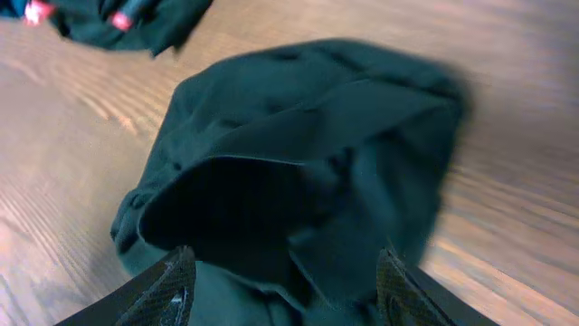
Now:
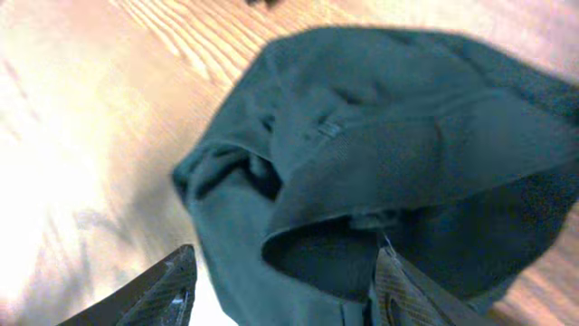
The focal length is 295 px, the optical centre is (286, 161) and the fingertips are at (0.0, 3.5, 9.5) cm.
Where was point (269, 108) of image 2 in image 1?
[182, 149]
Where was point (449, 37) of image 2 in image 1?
[330, 44]
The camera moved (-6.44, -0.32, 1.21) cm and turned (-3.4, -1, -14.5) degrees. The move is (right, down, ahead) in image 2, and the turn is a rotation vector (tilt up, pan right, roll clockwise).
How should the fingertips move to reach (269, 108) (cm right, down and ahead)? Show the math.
Same point in image 1: (182, 149)
Lens distortion: small
With the camera's turn undone = (182, 149) rotated by (3.4, 1, 14.5) degrees = (196, 107)
Parallax in x = 196 - 269 = -73 px
Pixels from centre = 196 - 286 = -90 px
Depth = (focal length * move right - pixels from centre * move ahead) / parallax = (295 * (-6.44) - (-90) * 1.21) / (-73) = (-1899.8 - (-108.9)) / (-73) = -1790.9 / (-73) = 24.5 cm
Right of the camera = (x - centre x) * depth / focal length = (269 - 286) * 24.5 / 295 = -1.4 cm
Down from the camera = (y - centre y) * depth / focal length = (108 - 161) * 24.5 / 295 = -4.4 cm
Offset = (right, down, depth) - fingertips = (-1.4, -4.4, 24.5) - (0.0, 3.5, 9.5) = (-1.4, -7.9, 15.0) cm
Between the fingers? no
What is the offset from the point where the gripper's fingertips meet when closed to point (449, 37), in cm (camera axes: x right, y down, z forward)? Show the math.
Same point in image 1: (330, 44)
Lens distortion: small
With the camera's turn undone = (330, 44) rotated by (3.4, 1, 14.5) degrees = (367, 39)
Parallax in x = 367 - 449 = -82 px
Pixels from centre = 367 - 286 = 81 px
Depth = (focal length * move right - pixels from centre * move ahead) / parallax = (295 * (-6.44) - 81 * 1.21) / (-82) = (-1899.8 - 98.01) / (-82) = -1997.81 / (-82) = 24.4 cm
Right of the camera ≈ 13.6 cm
Down from the camera ≈ -10.4 cm
Offset = (right, down, depth) - fingertips = (13.6, -10.4, 24.4) - (0.0, 3.5, 9.5) = (13.6, -13.9, 14.9) cm
Between the fingers? no
